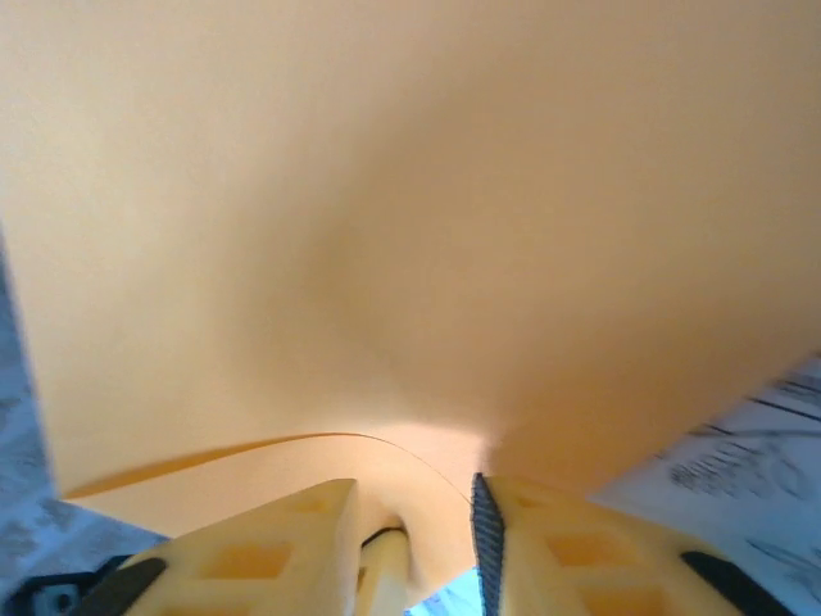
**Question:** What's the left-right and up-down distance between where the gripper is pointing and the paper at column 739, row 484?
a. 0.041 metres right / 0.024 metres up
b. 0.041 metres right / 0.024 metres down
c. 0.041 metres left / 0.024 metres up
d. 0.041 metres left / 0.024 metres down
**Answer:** a

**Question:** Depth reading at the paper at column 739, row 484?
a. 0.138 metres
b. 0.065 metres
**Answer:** b

